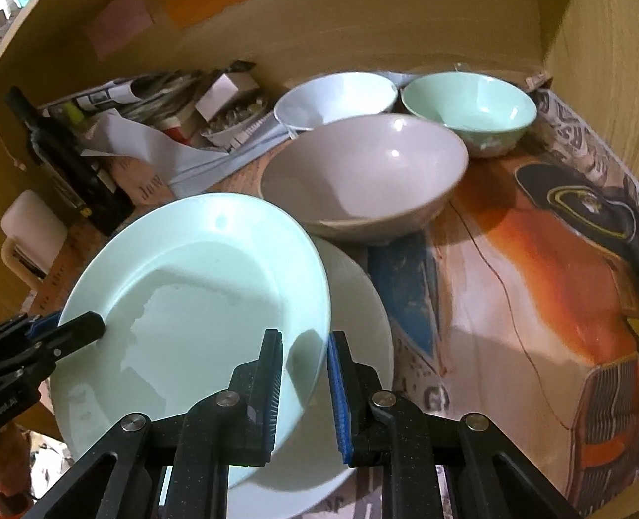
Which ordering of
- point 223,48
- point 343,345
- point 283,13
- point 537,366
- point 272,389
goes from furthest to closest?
1. point 223,48
2. point 283,13
3. point 537,366
4. point 343,345
5. point 272,389

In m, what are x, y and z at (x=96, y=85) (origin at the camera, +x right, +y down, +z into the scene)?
(-0.425, -0.343, 0.402)

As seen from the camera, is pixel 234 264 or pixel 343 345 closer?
pixel 343 345

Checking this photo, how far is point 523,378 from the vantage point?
0.132 metres

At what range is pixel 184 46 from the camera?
1.170ft

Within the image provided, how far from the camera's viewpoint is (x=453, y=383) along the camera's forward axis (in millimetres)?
143

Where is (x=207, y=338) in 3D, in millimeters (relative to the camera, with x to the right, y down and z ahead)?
(-58, 41, 149)

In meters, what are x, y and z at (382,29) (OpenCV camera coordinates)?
(0.088, -0.303, 0.313)

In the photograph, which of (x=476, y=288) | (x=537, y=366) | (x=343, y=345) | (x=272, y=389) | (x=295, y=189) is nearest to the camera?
(x=272, y=389)

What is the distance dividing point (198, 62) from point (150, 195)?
22.9 cm

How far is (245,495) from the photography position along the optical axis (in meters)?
0.113

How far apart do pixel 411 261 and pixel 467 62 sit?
0.326 m

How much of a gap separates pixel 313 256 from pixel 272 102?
0.374m

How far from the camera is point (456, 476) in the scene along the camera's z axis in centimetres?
5.8

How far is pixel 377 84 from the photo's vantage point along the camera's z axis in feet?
1.071

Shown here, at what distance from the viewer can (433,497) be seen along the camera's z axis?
0.044 meters

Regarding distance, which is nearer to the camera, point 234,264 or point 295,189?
point 234,264

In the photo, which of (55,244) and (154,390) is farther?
(55,244)

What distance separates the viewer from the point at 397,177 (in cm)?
26.0

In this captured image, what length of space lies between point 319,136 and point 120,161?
29.7 centimetres

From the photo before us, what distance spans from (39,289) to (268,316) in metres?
0.419

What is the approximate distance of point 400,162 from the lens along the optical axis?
25.7 cm

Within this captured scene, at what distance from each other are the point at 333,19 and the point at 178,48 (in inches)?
9.61
